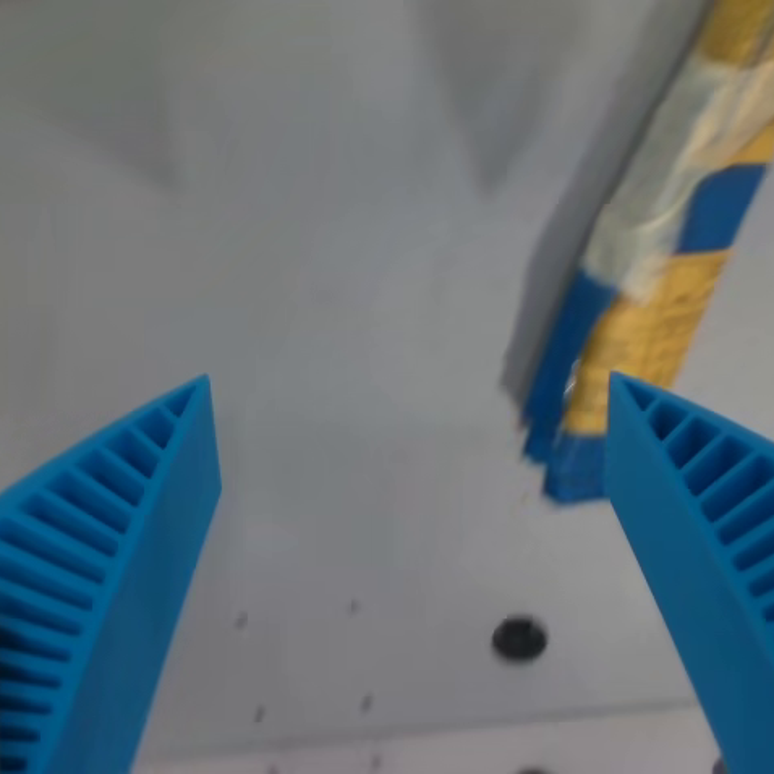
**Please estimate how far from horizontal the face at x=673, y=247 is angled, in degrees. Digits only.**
29

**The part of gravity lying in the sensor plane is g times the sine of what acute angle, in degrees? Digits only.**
21

